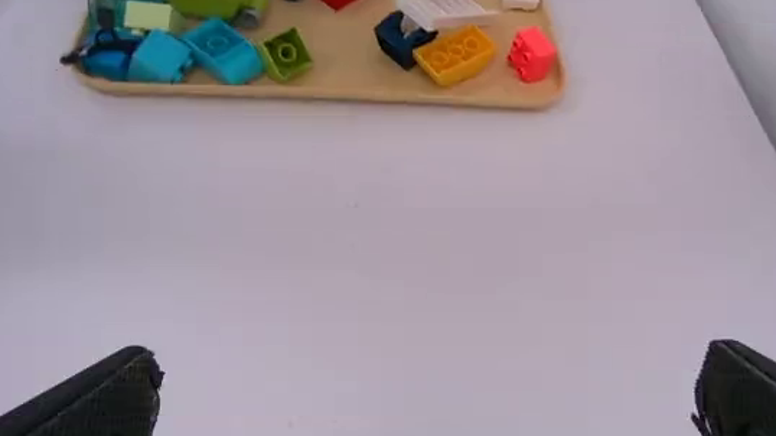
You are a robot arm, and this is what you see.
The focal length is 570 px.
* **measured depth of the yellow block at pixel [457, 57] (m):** 0.45
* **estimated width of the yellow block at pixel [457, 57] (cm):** 4
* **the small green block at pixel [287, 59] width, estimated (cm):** 4
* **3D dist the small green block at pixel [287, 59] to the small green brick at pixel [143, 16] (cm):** 11
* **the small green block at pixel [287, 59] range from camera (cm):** 42
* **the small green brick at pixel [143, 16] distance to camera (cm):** 41
